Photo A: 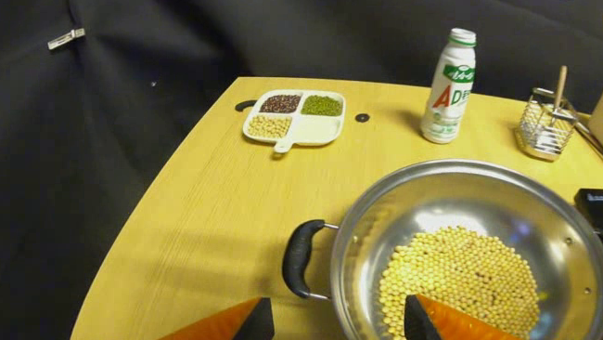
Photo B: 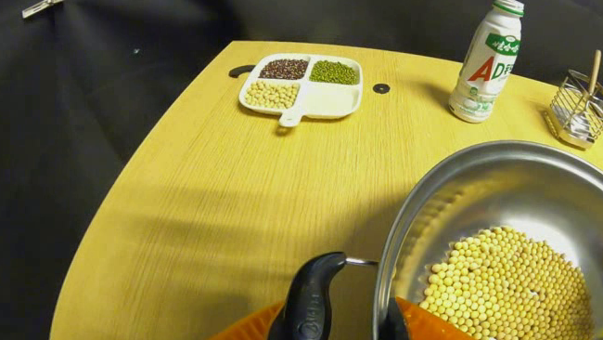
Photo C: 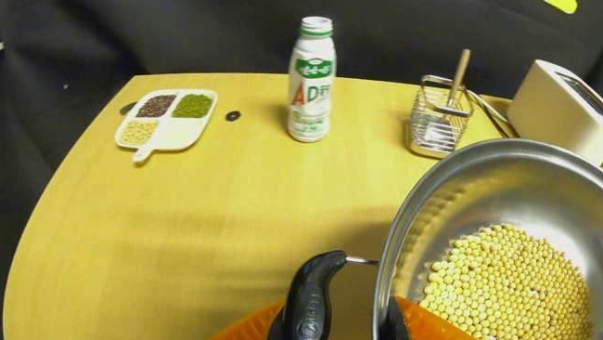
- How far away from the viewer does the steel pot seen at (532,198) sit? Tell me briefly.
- About 8.1in.
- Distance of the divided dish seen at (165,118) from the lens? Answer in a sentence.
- It's roughly 18.3in from the lens.
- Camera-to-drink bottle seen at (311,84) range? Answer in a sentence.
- It's 15.0in away.
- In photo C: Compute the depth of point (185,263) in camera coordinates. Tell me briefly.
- Approximately 12.1in.
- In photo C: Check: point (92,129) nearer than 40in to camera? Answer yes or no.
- yes
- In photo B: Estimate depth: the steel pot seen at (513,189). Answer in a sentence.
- The depth is 8.2in.
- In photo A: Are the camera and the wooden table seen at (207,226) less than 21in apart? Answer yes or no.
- yes
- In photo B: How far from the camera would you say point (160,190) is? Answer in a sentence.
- It's about 10.9in away.
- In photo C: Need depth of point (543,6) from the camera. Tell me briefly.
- 18.2in or so.
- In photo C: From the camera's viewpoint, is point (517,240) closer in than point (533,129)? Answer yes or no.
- yes
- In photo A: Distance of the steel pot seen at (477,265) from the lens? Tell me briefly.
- About 10.7in.
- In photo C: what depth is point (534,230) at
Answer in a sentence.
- The depth is 8.1in.
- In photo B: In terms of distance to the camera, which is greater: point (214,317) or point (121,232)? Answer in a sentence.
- Point (121,232) is deeper.
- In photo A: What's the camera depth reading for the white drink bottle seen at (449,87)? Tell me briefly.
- Somewhere near 14.9in.
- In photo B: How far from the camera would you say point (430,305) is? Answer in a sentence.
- It's roughly 7.0in from the lens.
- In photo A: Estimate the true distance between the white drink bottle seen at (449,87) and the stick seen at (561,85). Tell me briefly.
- Straight line: 10.6in.
